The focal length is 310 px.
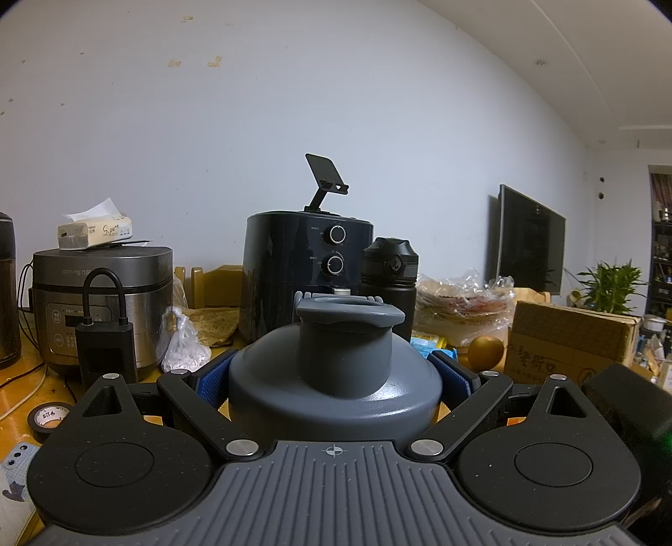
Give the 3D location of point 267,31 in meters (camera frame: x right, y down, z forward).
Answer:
(-0.240, -0.914, 0.843)

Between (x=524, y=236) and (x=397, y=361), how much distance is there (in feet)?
5.766

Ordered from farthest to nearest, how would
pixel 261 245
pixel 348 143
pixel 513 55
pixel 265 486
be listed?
pixel 513 55
pixel 348 143
pixel 261 245
pixel 265 486

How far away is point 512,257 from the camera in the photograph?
4.753ft

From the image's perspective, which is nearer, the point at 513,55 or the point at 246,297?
the point at 246,297

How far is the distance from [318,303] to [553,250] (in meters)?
2.161

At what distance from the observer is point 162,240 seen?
0.826 m

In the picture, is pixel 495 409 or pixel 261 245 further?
pixel 261 245

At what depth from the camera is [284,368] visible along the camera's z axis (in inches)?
3.78

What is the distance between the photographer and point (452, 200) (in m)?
1.323

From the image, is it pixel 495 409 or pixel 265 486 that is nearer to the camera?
pixel 265 486

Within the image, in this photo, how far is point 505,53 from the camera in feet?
4.479

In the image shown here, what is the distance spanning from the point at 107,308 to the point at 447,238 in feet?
4.295

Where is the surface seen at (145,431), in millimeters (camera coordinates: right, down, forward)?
(-47, 37, 61)

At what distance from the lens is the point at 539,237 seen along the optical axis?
1572 millimetres

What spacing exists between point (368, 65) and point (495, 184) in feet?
3.001

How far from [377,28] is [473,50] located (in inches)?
28.28

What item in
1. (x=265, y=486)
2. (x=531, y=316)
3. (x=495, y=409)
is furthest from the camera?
(x=531, y=316)

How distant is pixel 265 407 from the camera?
0.087 meters

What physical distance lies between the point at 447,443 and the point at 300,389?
4.6cm

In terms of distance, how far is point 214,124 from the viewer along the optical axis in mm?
841

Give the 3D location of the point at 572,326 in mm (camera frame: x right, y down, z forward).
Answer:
(390, 70, 398)

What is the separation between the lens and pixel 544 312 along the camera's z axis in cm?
45.2
